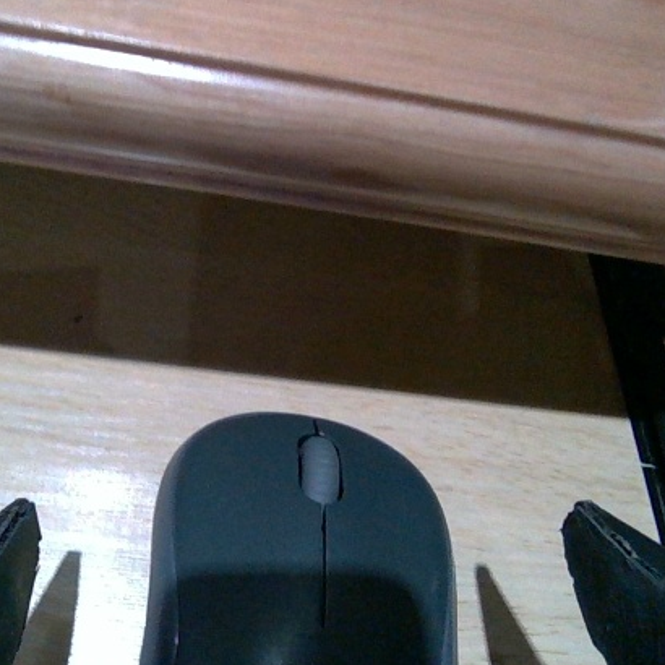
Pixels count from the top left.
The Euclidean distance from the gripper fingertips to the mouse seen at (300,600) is 0.5 in.
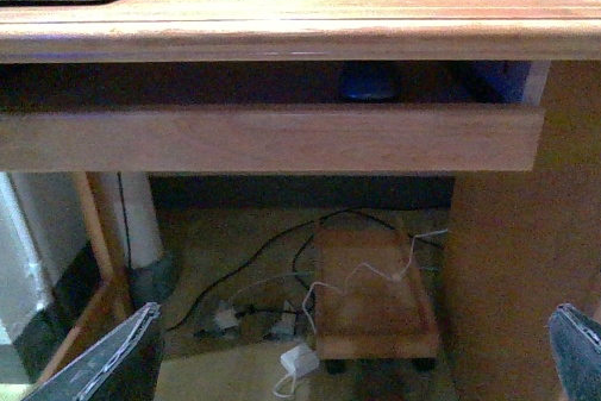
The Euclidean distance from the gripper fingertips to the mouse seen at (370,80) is 11.5 in.
